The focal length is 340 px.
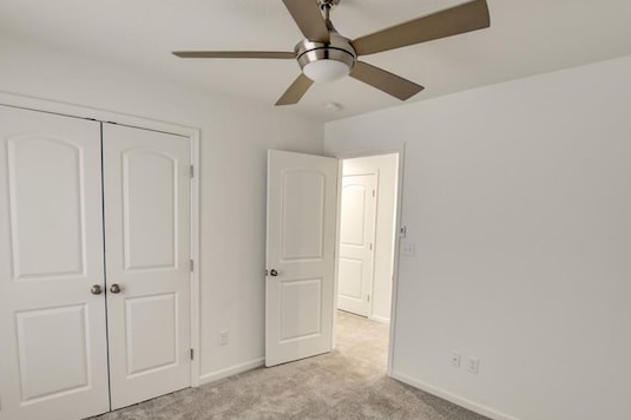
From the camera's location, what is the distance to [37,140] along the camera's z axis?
1963mm

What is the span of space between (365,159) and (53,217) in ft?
11.3

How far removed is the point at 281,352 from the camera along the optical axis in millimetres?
3042

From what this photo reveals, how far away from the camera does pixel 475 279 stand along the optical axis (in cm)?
241

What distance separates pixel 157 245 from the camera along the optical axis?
242cm

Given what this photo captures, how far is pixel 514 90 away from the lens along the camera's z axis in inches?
88.6

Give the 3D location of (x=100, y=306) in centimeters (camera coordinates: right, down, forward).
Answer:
(-142, 64, 220)

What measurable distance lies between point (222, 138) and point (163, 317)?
57.2 inches

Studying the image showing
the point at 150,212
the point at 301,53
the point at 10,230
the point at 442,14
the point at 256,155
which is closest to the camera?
the point at 442,14

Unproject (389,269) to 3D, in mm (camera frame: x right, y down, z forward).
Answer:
(975, 788, 4376)

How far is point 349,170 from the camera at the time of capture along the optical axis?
4.70 meters

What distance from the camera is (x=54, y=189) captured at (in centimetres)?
202

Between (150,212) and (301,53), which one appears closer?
(301,53)

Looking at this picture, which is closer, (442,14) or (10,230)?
(442,14)

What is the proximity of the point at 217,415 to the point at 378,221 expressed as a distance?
2.97 m

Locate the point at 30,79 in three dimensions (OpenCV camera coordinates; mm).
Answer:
(-1635, -743, 1943)

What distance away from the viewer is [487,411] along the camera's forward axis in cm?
234

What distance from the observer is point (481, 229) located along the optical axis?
239cm

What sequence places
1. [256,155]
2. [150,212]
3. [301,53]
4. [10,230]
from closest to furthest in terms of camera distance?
[301,53] < [10,230] < [150,212] < [256,155]

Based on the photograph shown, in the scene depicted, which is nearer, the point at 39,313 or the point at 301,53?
the point at 301,53

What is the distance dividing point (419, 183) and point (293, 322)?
1691 mm

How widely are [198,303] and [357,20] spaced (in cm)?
222

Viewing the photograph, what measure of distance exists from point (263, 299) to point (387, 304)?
6.55 ft
